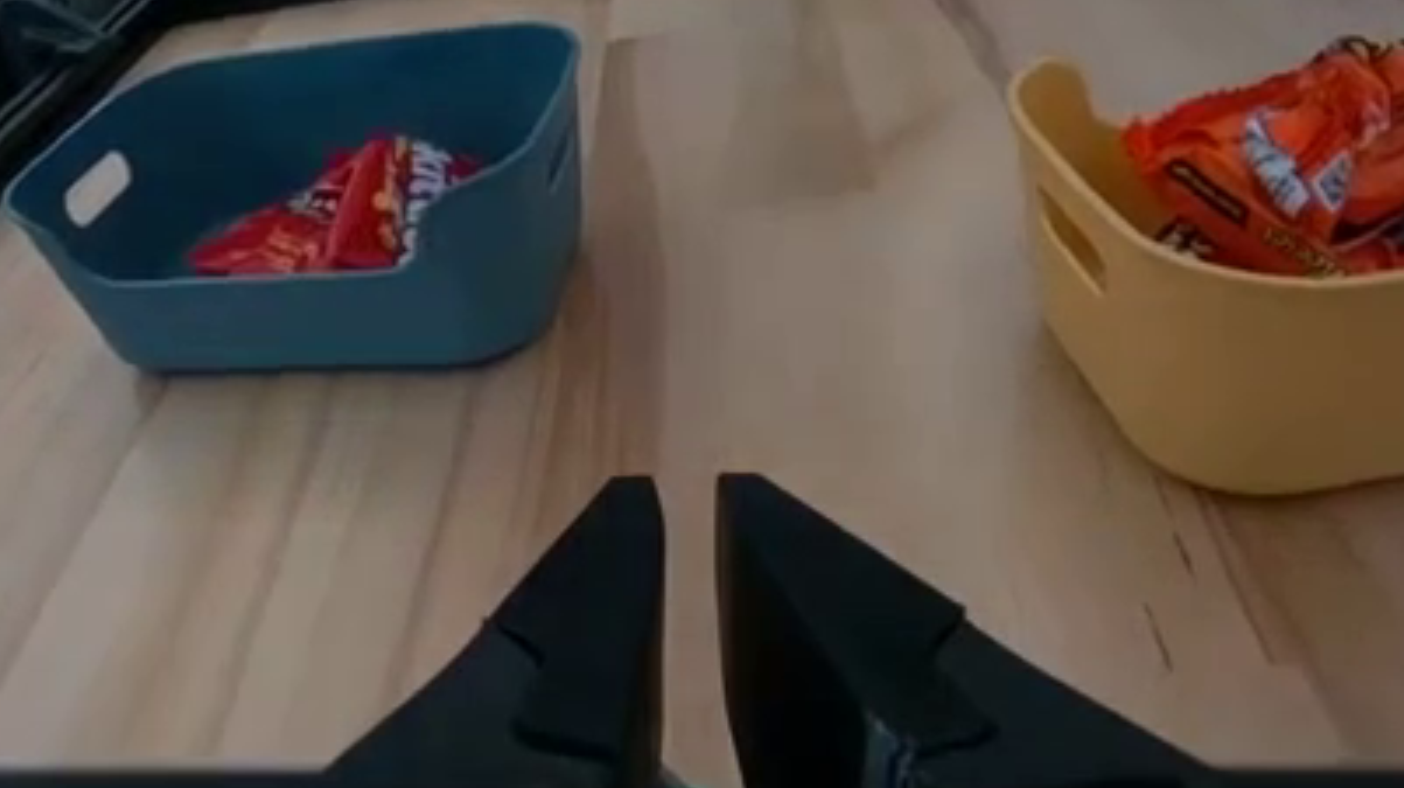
the blue tray at (215, 141) est. width ... 15.6 cm
closest to lens, the blue tray at (215, 141) or the yellow tray at (1286, 386) ... the yellow tray
measured depth of the red candy pack at (344, 229) ... 31.1 cm
Euclidean the yellow tray at (1286, 386)–the red candy pack at (344, 229) ... 22.2 cm
